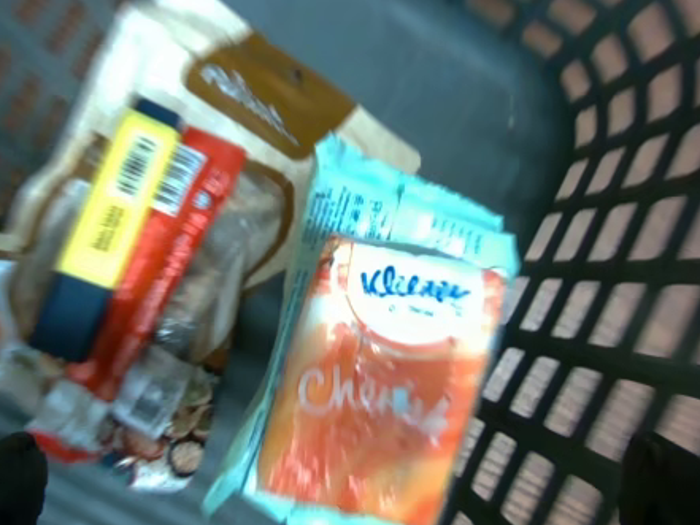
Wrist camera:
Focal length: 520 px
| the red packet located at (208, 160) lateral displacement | left by 4.8 centimeters |
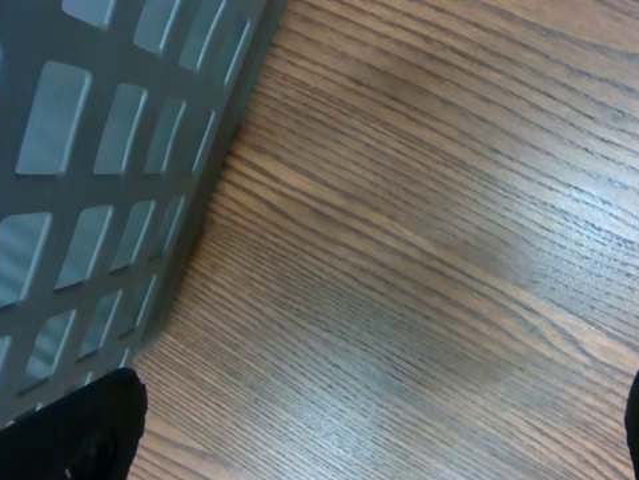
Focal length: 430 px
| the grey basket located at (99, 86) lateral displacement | left by 7.8 centimeters |
